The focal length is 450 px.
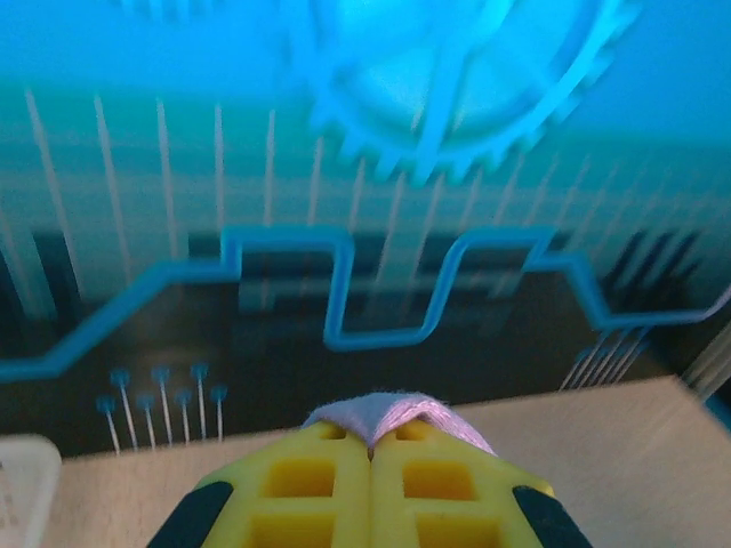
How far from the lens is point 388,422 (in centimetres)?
8.2

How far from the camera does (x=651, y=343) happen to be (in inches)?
26.40

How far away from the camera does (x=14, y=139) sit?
0.29 meters

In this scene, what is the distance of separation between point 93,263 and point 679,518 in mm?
712

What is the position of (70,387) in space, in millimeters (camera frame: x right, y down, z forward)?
(-283, 110, 422)

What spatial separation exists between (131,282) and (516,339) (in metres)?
0.45

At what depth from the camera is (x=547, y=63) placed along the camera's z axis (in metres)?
0.35

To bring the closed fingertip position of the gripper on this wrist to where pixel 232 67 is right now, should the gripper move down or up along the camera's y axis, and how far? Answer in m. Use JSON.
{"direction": "up", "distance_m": 0.172}

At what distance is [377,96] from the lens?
0.33m

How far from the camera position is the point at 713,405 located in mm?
733

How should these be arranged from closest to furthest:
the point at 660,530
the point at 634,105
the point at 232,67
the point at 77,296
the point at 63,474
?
the point at 232,67 → the point at 77,296 → the point at 634,105 → the point at 63,474 → the point at 660,530

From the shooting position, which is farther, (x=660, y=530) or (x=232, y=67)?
(x=660, y=530)

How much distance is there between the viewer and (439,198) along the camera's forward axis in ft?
1.33

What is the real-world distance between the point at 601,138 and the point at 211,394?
47.0 cm

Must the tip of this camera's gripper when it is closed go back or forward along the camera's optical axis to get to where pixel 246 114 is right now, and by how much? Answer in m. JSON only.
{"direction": "forward", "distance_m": 0.223}

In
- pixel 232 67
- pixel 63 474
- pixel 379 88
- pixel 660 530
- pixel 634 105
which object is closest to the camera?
pixel 232 67

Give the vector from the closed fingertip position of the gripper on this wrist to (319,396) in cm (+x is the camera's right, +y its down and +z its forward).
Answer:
(-5.7, 11.4, 44.0)

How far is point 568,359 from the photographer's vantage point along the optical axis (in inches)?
24.95

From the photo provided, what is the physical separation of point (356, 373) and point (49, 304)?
0.31 meters

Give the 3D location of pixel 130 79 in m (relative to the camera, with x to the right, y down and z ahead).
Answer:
(-0.151, -0.125, 0.283)

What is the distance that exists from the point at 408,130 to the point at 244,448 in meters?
0.41

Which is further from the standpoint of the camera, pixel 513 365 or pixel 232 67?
pixel 513 365

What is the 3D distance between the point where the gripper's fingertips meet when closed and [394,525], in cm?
3.8

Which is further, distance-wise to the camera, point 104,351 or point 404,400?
point 104,351

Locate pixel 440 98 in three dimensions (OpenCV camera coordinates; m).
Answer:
(0.059, -0.137, 0.348)

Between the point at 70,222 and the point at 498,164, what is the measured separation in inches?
13.89

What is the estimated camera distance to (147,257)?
1.190 feet
